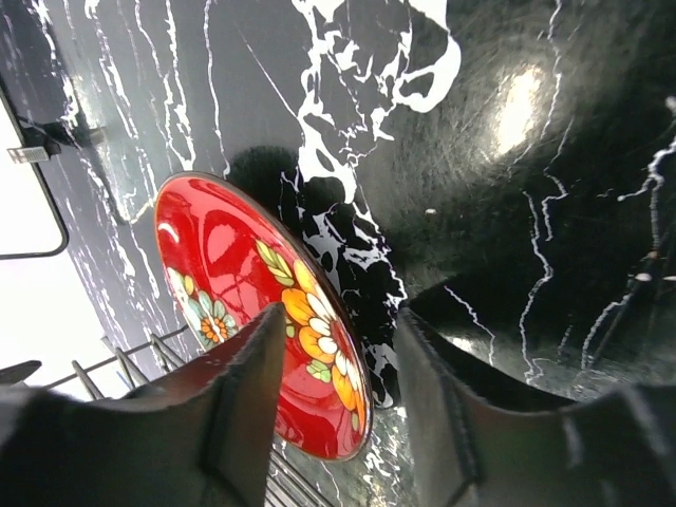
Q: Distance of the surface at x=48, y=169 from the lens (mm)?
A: around 429 millimetres
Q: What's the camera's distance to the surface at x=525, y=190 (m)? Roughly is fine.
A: around 0.10 metres
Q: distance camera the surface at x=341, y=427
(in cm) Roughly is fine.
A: around 19 centimetres
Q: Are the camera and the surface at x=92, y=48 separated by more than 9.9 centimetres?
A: yes
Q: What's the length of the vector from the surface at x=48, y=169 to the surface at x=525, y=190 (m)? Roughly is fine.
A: around 0.49 metres
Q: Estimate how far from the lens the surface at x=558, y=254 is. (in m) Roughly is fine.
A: around 0.10 metres
